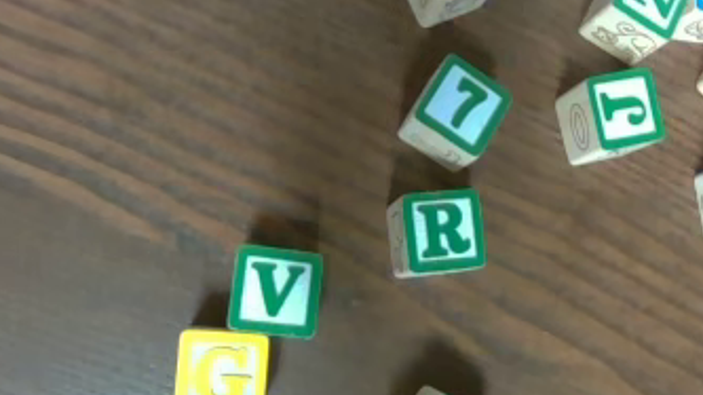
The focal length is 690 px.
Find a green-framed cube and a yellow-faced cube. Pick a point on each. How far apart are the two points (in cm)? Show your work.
Green-framed cube: at (277, 273), depth ≈ 24.2 cm
Yellow-faced cube: at (224, 358), depth ≈ 23.7 cm
Difference across the image ≈ 3.4 cm
Depth difference = 24.2 − 23.7 = 0.5 cm
Distance = √(difference across the image² + depth difference²) = √(3.4² + 0.5²) = 3.4 cm
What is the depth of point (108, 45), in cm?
25.9
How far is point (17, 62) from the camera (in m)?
0.251
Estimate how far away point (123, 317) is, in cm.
25.9
